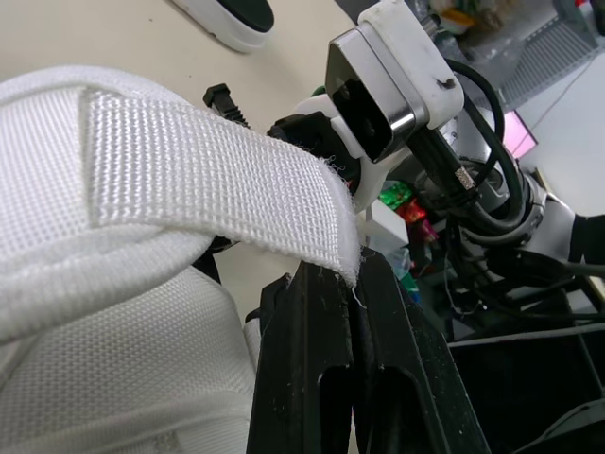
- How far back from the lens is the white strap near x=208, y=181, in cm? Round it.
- Approx. 6 centimeters
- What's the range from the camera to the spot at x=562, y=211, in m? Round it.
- Approx. 0.27 meters
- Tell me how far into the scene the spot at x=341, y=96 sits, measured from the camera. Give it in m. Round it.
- Approx. 0.14 meters
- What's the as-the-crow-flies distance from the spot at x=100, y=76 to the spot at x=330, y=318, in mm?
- Approx. 63 millimeters
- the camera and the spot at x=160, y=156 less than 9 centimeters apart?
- Yes
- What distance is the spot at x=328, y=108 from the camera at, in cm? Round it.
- Approx. 17 centimeters
